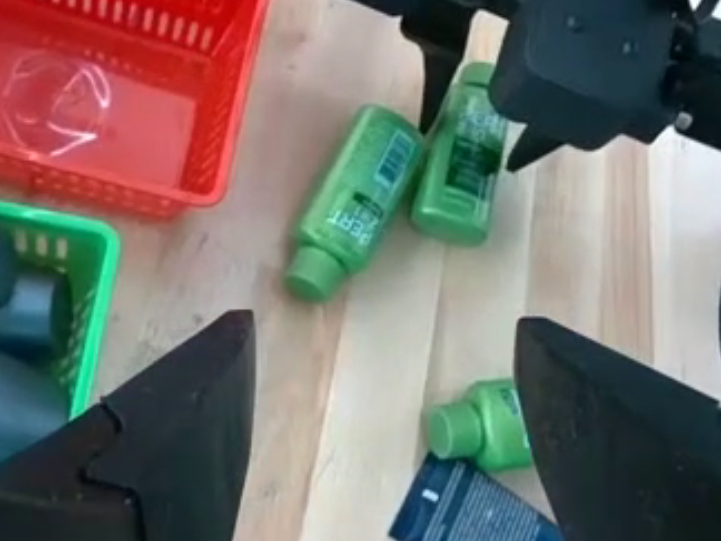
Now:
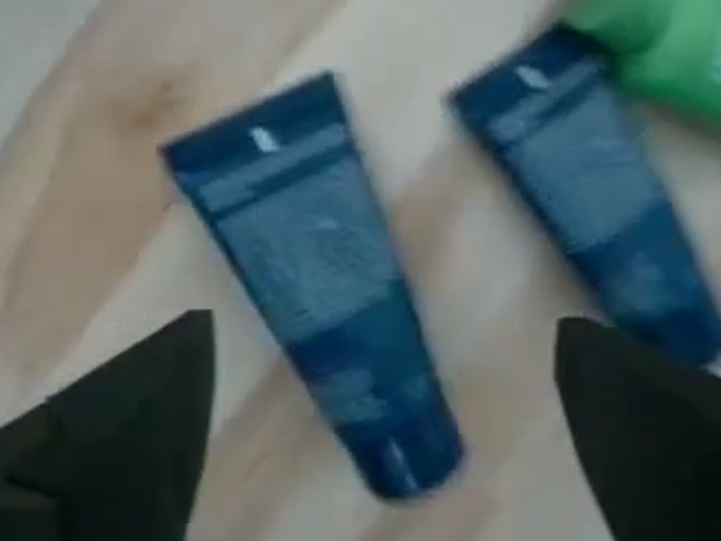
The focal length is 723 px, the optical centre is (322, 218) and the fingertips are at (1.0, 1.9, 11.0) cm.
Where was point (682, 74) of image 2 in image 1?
[512, 454]
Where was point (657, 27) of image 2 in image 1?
[482, 439]
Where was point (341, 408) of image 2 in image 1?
out of view
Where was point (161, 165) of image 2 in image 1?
out of view
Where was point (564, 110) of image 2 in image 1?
[458, 506]
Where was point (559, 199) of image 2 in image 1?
out of view
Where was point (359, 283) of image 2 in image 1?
out of view
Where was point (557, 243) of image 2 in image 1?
out of view
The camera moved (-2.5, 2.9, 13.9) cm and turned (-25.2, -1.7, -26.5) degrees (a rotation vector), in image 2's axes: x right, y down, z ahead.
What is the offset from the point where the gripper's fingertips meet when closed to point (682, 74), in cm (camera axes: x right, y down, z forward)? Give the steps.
In image 1: (512, 454)
Lens distortion: small
Without the rotation = (512, 454) rotated by (25.2, 1.7, 26.5) degrees = (474, 200)
Disparity in x = 474 - 682 = -208 px
Pixels from centre = 474 - 322 = 152 px
Depth = (focal length * move right - pixels from centre * move ahead) / disparity = (723 * (-2.5) - 152 * 13.9) / (-208) = (-1807.5 - 2112.8) / (-208) = -3920.3 / (-208) = 18.8 cm
Right of the camera = (x - centre x) * depth / focal length = (682 - 322) * 18.8 / 723 = 9.4 cm
Down from the camera = (y - centre y) * depth / focal length = (74 - 218) * 18.8 / 723 = -3.7 cm
From the fingertips = (right, down, depth) - fingertips = (9.4, -3.7, 18.8) - (1.0, 1.9, 11.0) = (8.4, -5.6, 7.8) cm
Between the fingers? no
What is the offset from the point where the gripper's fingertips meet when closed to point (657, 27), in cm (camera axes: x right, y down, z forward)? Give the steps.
In image 1: (482, 439)
Lens distortion: small
Without the rotation = (482, 439) rotated by (25.2, 1.7, 26.5) degrees = (456, 176)
Disparity in x = 456 - 657 = -201 px
Pixels from centre = 456 - 322 = 134 px
Depth = (focal length * move right - pixels from centre * move ahead) / disparity = (723 * (-2.5) - 134 * 13.9) / (-201) = (-1807.5 - 1862.6) / (-201) = -3670.1 / (-201) = 18.3 cm
Right of the camera = (x - centre x) * depth / focal length = (657 - 322) * 18.3 / 723 = 8.5 cm
Down from the camera = (y - centre y) * depth / focal length = (27 - 218) * 18.3 / 723 = -4.8 cm
From the fingertips = (right, down, depth) - fingertips = (8.5, -4.8, 18.3) - (1.0, 1.9, 11.0) = (7.5, -6.7, 7.3) cm
Between the fingers? no
